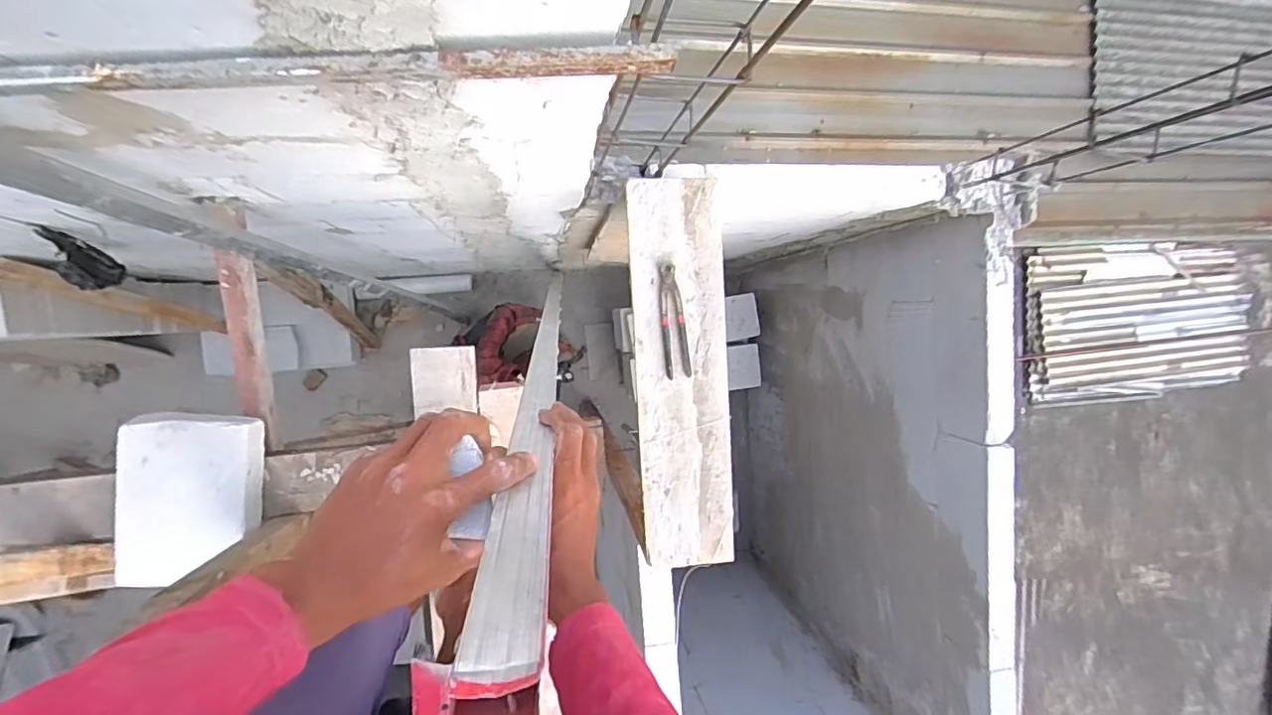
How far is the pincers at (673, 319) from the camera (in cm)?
109.9
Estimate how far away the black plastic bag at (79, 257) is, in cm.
130.1
